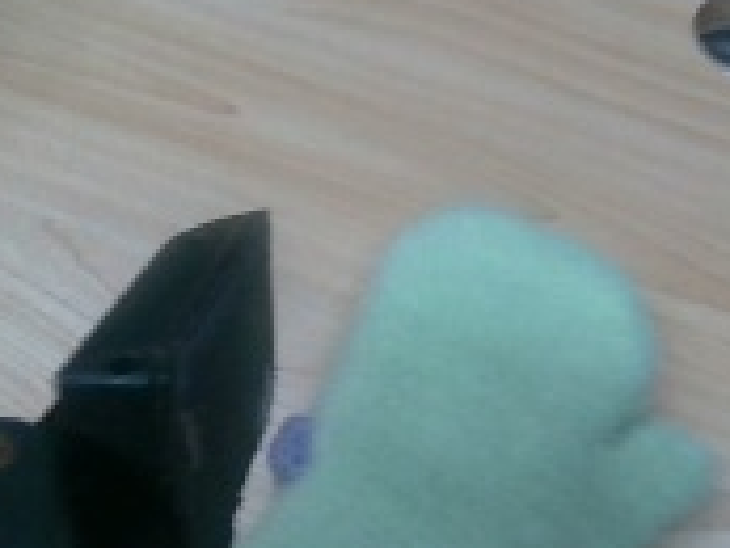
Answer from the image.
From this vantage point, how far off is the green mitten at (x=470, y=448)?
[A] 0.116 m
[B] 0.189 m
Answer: B
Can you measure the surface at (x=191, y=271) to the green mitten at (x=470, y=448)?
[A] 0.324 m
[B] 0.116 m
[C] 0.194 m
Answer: B
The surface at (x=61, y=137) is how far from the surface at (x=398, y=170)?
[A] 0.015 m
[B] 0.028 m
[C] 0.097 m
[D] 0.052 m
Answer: C
